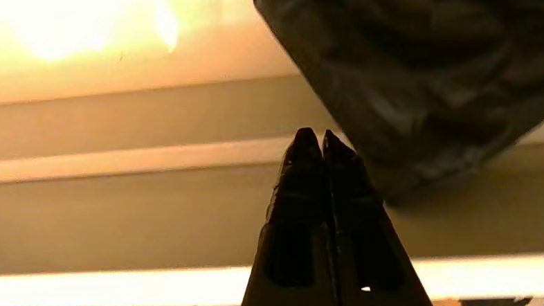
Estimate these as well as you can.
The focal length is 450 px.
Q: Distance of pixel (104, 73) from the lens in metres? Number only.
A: 0.246
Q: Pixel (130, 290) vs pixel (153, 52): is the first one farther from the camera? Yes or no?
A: No.
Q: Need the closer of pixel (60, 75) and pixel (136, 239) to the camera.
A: pixel (136, 239)
